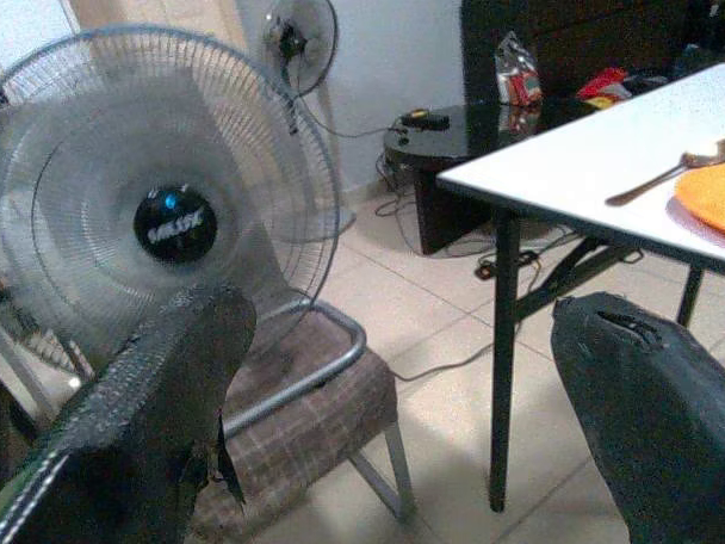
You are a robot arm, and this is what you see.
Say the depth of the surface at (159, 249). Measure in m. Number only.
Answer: 0.523
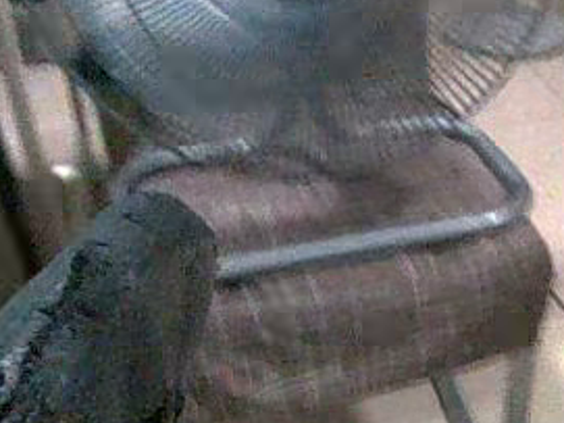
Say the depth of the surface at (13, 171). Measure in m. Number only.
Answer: 0.958
